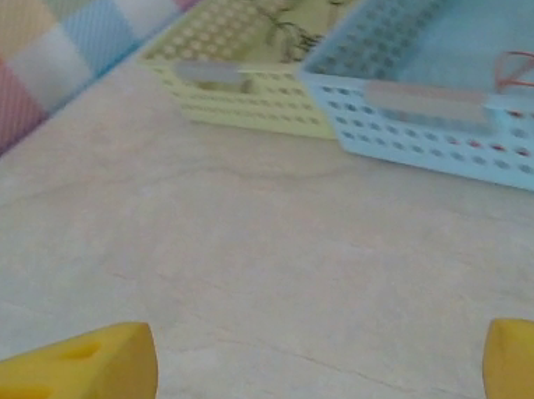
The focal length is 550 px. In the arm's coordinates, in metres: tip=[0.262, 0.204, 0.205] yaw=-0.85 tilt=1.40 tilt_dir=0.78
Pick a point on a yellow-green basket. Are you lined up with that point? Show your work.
Yellow-green basket: at (248, 92)
Spot straight below the gripper: below the picture
Error right in the picture ~ -0.103 m
Error up in the picture ~ 0.338 m
Picture right, in the arm's axes = (cos(yaw), sin(yaw)) = (cos(-0.85), sin(-0.85)) = (0.660, -0.751)
Picture up, in the arm's axes = (-sin(yaw), cos(yaw)) = (0.751, 0.660)
Move = error right * picture right + error up * picture up = -0.103 * (0.660, -0.751) + 0.338 * (0.751, 0.660) = (0.186, 0.300) m
Goal = tip + move = (0.262, 0.204) + (0.186, 0.300) = (0.448, 0.504) m
Length of the move = sqrt(0.186**2 + 0.300**2) = 0.353 m
Lined up (within 0.02 m)? 0.353 >= 0.02, so no
